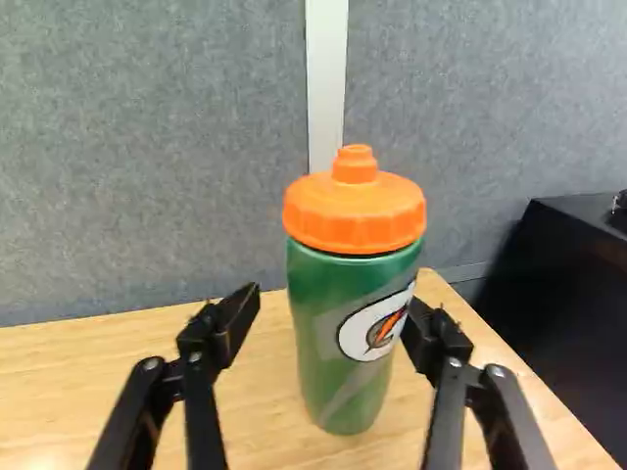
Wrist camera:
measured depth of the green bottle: 5.7 inches
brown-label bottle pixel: not in this picture
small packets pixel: small packets not visible
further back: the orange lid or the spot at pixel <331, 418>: the spot at pixel <331, 418>
